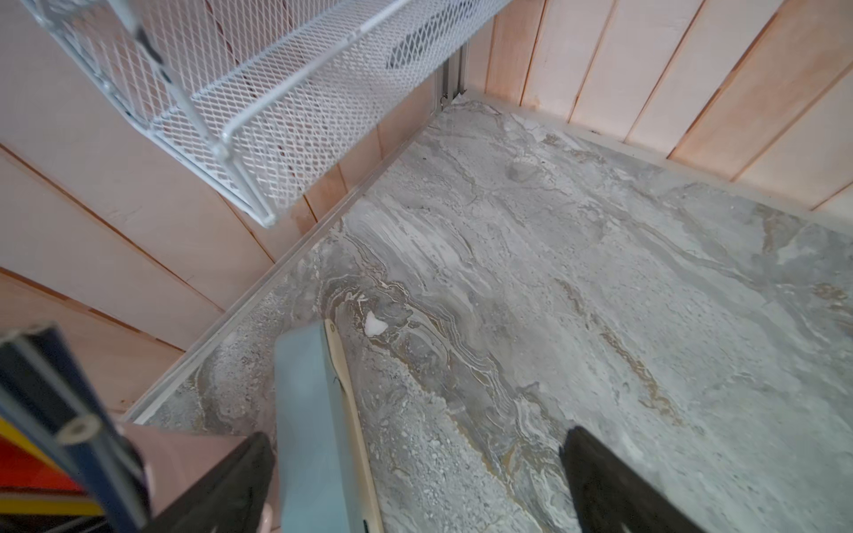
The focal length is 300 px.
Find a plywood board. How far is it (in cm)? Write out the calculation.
Position in the image: (647, 26)
Opposite edges: (600, 42), (661, 75)
Apparent size = √((661 − 600)² + (75 − 42)²) = 69 px
Real size ≈ 6.5 cm
Distance = focal length × real size ÷ apparent size = 300 × 6.5 ÷ 69 = 28.3 cm
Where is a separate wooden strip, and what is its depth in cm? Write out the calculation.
Position in the image: (727, 26)
Opposite edges: (676, 51), (721, 84)
Apparent size = √((721 − 676)² + (84 − 51)²) = 56 px
Real size ≈ 4.9 cm
Distance = focal length × real size ÷ apparent size = 300 × 4.9 ÷ 56 = 26.2 cm
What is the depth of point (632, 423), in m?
0.208
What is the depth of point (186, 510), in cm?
6.4
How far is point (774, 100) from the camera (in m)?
0.258
